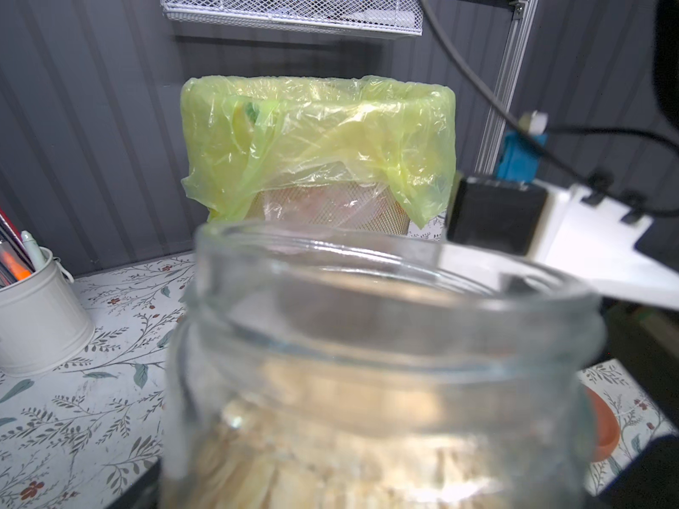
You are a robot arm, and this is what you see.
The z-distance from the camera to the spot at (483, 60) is 0.71 meters.
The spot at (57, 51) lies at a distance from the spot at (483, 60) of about 0.83 meters.
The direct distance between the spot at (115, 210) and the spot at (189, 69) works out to 0.27 meters.
